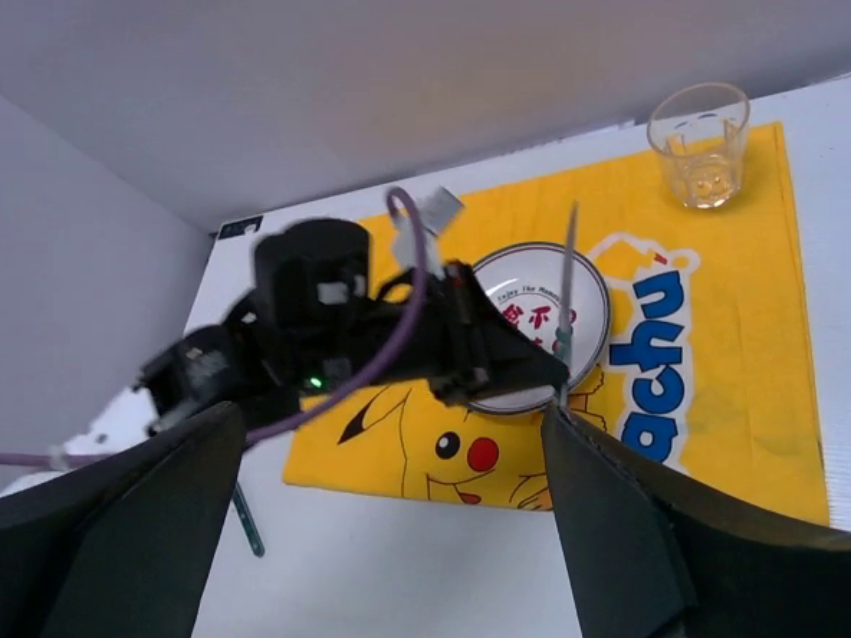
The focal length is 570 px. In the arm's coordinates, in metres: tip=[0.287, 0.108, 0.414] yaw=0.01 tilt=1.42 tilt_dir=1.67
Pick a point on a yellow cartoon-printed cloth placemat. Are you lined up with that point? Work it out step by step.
Yellow cartoon-printed cloth placemat: pixel (700, 381)
Where the gripper would land if it went straight down: (667, 583)
Gap right in the image ~ 0.061 m
Gap up in the image ~ 0.161 m
Image right, in the arm's axes = (cos(yaw), sin(yaw)) = (cos(0.01), sin(0.01)) = (1.000, 0.010)
Image up, in the arm's axes = (-sin(yaw), cos(yaw)) = (-0.010, 1.000)
Move = gap right * image right + gap up * image up = 0.061 * (1.000, 0.010) + 0.161 * (-0.010, 1.000) = (0.059, 0.162) m
Target = tip + move = (0.287, 0.108) + (0.059, 0.162) = (0.346, 0.270) m
Distance to move = sqrt(0.059**2 + 0.162**2) = 0.172 m
Lined up (within 0.02 m)? 0.172 >= 0.02, so no
